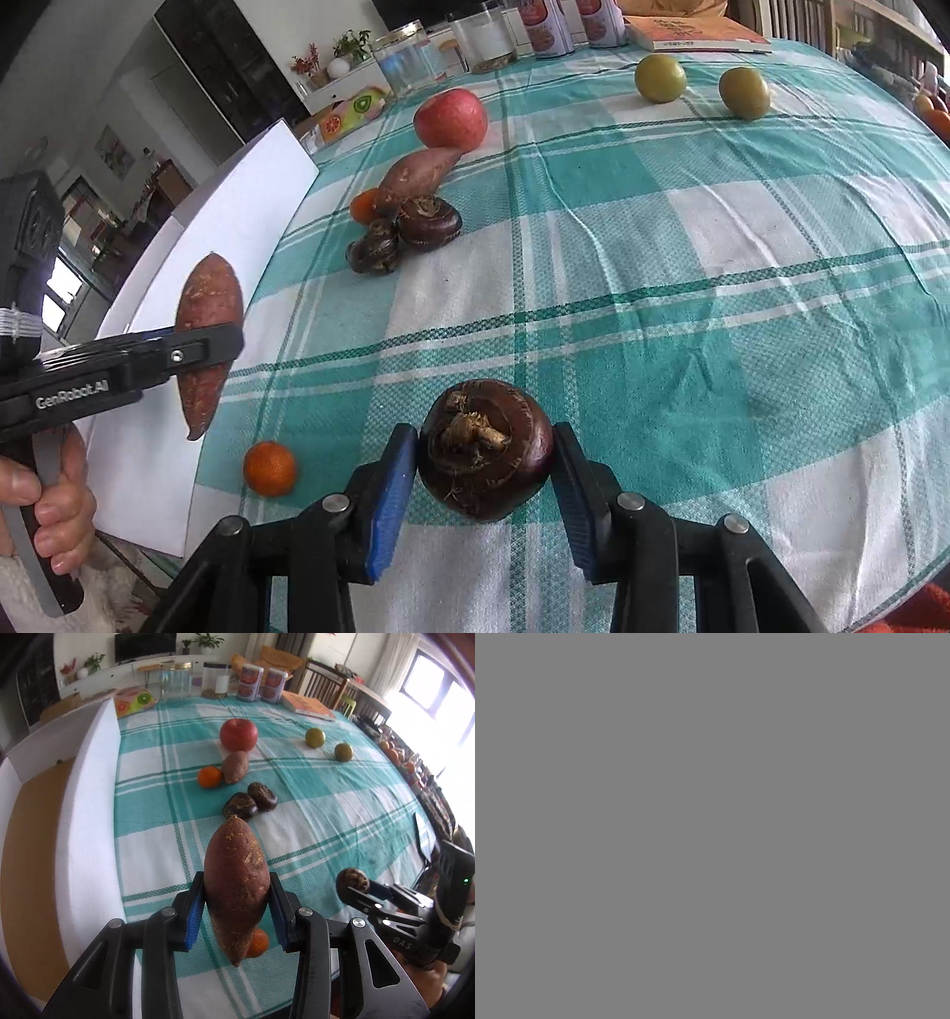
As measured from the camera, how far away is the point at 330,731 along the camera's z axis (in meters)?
0.47

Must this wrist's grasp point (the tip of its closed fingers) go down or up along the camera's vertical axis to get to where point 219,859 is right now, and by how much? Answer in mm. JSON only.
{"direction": "up", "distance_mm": 19}

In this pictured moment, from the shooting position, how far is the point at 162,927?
0.207 ft

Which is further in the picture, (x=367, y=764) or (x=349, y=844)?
(x=367, y=764)

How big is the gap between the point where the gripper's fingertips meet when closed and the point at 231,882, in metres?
0.04

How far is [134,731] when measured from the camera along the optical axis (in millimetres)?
310

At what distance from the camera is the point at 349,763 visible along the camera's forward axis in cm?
38.8

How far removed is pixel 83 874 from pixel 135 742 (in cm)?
29.3

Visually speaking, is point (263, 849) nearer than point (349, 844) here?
Yes

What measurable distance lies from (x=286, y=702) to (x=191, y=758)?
435mm

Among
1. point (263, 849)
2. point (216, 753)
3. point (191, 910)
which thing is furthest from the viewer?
point (216, 753)

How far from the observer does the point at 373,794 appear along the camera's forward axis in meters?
0.35

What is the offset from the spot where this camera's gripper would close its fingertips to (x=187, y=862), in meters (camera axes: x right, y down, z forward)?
(-0.054, 0.002, 0.070)

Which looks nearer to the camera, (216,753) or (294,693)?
(216,753)

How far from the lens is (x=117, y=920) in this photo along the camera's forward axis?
64 mm

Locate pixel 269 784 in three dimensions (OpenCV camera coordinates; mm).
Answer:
(54, -72, 283)

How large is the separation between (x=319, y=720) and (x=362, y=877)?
0.56m

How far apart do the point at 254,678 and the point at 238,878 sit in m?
0.55

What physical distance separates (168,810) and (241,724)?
184 millimetres

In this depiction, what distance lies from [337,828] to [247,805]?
0.521 ft

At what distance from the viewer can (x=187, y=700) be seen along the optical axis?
41.0 centimetres

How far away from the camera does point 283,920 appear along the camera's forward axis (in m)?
0.07

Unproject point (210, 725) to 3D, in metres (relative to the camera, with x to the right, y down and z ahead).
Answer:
(-0.053, -0.223, 0.349)

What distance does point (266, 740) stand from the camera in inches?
13.85

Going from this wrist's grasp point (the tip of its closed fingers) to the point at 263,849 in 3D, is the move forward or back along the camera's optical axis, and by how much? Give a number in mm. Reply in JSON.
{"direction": "forward", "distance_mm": 95}

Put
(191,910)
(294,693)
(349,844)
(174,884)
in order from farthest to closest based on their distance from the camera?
(294,693) → (349,844) → (174,884) → (191,910)

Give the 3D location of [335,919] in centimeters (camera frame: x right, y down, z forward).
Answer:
(12.9, 11.6, 19.0)
